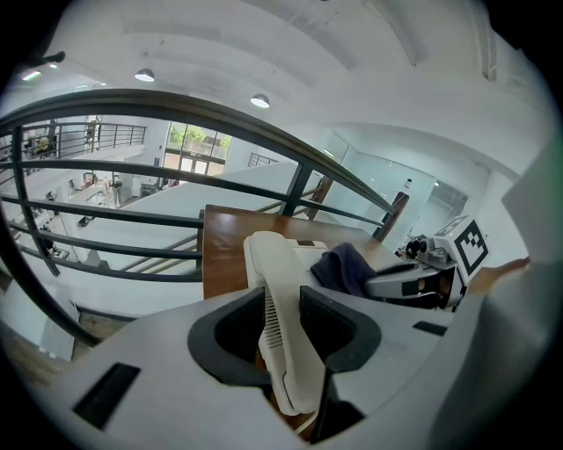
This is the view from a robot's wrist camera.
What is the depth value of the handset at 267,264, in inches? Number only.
5.4
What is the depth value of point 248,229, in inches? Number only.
13.2
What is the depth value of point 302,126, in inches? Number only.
157.8
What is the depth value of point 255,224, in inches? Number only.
14.7
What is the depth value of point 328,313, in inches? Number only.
3.0
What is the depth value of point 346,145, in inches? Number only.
168.2
